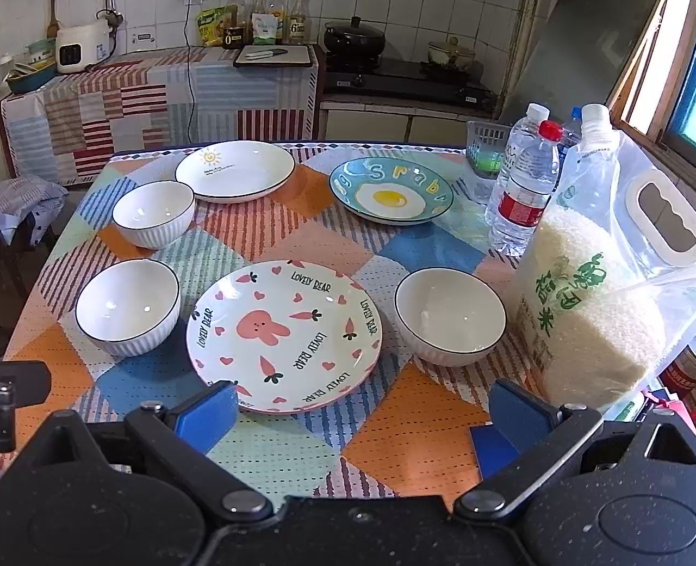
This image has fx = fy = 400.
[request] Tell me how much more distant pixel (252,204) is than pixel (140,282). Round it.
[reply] ~20 cm.
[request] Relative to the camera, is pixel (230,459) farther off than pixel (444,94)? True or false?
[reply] False.
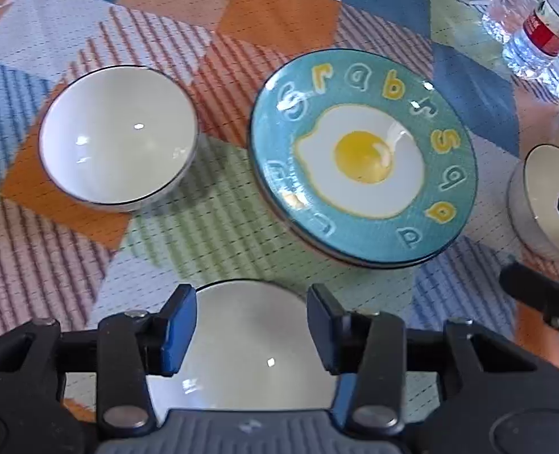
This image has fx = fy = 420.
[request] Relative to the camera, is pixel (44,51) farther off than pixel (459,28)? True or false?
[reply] False.
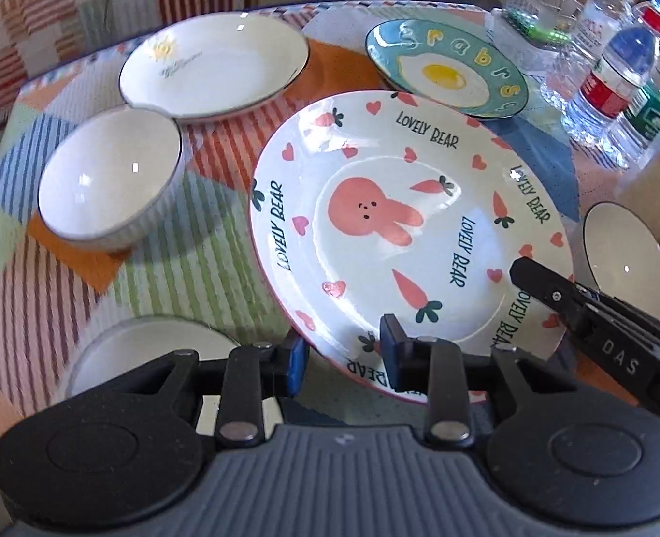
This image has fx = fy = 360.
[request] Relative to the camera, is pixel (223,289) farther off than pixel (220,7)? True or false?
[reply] False.
